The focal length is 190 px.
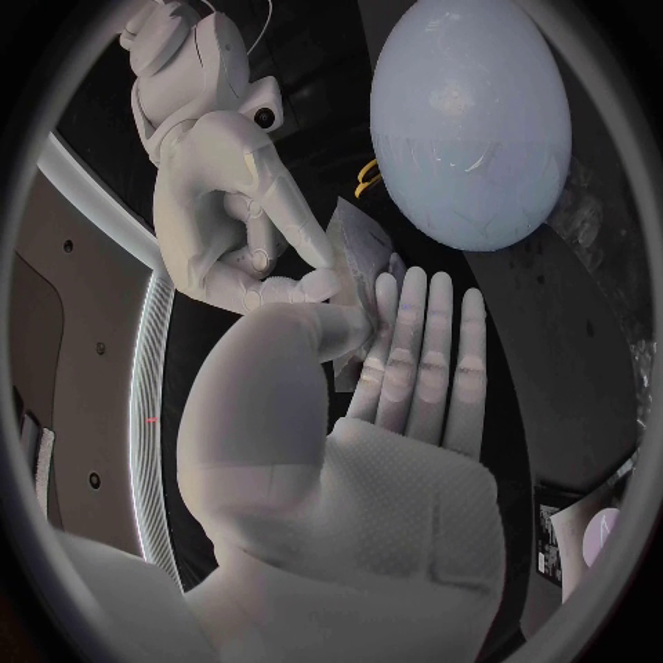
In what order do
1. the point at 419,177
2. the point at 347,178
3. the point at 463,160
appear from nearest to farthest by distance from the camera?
the point at 463,160 → the point at 419,177 → the point at 347,178

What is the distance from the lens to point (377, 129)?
0.348ft

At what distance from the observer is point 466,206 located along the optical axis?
93mm

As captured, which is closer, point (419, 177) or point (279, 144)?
point (419, 177)

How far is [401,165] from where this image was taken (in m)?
0.105

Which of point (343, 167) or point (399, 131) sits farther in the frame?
point (343, 167)

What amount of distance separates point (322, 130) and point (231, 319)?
99.3 cm

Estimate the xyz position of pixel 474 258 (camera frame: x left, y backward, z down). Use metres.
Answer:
(-0.249, -0.266, -0.105)

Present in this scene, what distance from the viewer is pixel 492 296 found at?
0.787 ft

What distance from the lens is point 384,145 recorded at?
107mm

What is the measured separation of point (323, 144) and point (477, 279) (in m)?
1.085

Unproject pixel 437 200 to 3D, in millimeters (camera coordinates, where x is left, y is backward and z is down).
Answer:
(-70, -104, -72)

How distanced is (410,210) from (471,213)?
49 mm

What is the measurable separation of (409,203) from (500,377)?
0.996ft

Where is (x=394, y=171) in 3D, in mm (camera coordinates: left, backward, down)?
(-45, -114, -95)

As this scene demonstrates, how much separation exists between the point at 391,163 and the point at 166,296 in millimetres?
1810

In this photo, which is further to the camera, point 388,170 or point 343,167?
point 343,167

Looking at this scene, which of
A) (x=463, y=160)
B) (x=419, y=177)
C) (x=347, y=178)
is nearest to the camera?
(x=463, y=160)

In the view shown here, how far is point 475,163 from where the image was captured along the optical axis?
0.228 feet

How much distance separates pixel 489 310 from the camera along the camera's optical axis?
0.254m

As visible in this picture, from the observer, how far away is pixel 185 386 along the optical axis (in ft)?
3.016

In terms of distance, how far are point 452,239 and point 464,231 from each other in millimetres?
16

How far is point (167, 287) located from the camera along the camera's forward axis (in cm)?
120.2
